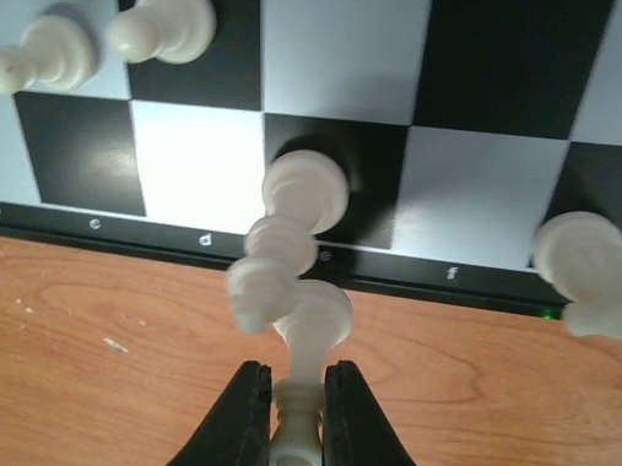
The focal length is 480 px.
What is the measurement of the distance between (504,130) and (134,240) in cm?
9.6

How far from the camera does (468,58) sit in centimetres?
9.2

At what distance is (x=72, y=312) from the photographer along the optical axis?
175 millimetres

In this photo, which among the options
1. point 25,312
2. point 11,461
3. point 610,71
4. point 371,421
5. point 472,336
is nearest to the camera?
point 371,421

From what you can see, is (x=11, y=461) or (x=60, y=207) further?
(x=11, y=461)

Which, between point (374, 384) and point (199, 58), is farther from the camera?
point (374, 384)

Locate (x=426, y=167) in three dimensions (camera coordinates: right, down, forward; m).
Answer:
(0.025, -0.014, 0.105)

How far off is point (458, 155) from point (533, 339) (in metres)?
0.074

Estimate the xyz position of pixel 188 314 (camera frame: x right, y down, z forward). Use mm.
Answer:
(-43, 28, 166)

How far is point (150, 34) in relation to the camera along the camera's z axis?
79mm

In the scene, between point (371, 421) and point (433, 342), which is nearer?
point (371, 421)

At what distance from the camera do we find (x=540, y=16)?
86mm

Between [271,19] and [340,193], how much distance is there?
38mm

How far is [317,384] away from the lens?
9.5 cm

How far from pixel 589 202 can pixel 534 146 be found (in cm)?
1.8

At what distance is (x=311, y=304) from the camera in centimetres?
10.7

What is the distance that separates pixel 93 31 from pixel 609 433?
0.628 ft

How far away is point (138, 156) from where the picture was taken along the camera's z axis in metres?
0.115

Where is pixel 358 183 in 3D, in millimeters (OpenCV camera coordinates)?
(11, -11, 109)

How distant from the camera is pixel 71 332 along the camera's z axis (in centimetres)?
18.1

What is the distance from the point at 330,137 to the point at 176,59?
0.118ft

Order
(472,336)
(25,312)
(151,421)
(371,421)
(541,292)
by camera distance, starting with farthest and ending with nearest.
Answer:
(151,421)
(25,312)
(472,336)
(541,292)
(371,421)

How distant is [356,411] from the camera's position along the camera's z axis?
70 mm
